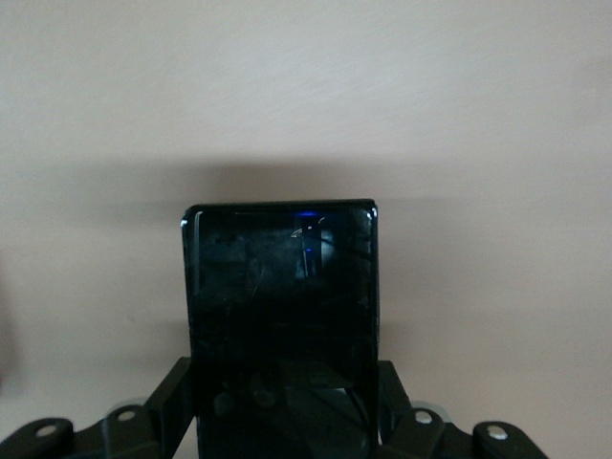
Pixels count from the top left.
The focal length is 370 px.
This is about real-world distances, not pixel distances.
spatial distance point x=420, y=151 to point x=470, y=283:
7.1 cm
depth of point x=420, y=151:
16.8 cm
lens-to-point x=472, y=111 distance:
16.4 cm
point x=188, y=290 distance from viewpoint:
13.3 cm
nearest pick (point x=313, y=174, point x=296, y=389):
point x=296, y=389
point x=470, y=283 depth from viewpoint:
18.5 cm
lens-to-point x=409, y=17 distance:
15.4 cm
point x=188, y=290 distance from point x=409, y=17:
14.1 cm
